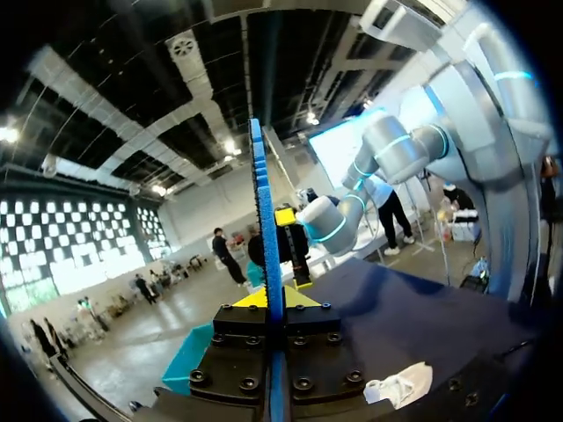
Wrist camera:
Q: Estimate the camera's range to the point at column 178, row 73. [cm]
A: approximately 285 cm
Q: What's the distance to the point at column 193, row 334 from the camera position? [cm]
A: approximately 64 cm
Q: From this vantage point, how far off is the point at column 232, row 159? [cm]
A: approximately 745 cm
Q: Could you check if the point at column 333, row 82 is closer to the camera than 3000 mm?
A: no
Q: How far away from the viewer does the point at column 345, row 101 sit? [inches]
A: approximately 239 in
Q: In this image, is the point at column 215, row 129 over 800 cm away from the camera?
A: no
